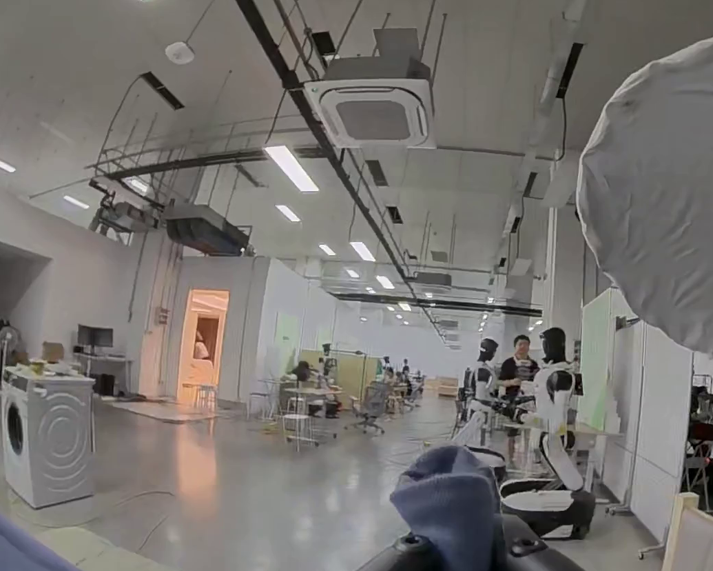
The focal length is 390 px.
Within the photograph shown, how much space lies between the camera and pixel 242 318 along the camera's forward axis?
295.79 inches

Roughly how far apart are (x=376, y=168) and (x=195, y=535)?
7.234 m

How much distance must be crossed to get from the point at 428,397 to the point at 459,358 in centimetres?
95.1

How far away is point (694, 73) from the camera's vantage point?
53.6cm

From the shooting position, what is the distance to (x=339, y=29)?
4.642 meters

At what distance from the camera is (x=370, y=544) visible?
223.9 cm

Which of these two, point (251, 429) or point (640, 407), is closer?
point (640, 407)

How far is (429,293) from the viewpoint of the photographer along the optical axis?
316.34 inches

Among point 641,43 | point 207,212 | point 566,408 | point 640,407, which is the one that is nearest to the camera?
point 566,408

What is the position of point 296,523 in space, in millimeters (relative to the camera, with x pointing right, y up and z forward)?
(-545, -1703, 2563)

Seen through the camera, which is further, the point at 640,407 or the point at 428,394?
the point at 428,394

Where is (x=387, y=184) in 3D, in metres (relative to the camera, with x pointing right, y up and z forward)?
(0.596, 2.191, 8.418)

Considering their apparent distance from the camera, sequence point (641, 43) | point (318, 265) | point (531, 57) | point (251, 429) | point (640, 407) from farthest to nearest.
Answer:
1. point (318, 265)
2. point (251, 429)
3. point (531, 57)
4. point (641, 43)
5. point (640, 407)

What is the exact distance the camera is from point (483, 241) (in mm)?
8118

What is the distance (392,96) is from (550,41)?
2.623 meters

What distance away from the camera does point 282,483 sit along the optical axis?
3476 mm

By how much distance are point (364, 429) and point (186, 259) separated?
5181 mm

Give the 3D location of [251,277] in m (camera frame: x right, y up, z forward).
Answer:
(-2.084, 0.197, 7.741)

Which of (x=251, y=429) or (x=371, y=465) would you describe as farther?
(x=251, y=429)

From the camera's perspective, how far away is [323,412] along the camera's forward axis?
20.607 ft

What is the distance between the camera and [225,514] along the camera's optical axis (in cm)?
256.6

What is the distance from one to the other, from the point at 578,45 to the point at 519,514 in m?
5.019

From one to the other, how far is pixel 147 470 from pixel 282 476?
1.404 metres
